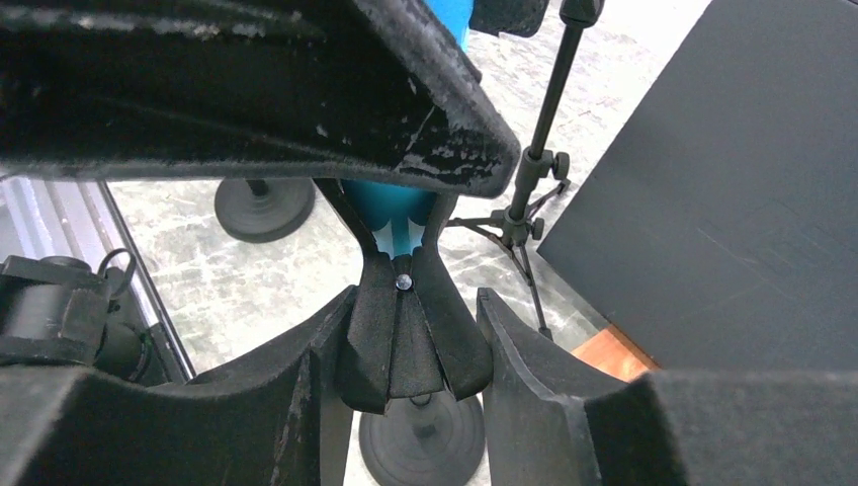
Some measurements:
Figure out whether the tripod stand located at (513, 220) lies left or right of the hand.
Right.
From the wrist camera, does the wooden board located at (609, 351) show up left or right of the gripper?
Right.
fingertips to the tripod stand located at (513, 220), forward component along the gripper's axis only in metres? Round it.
Roughly 0.20 meters.
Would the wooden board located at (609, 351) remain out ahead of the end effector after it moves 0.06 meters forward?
Yes.
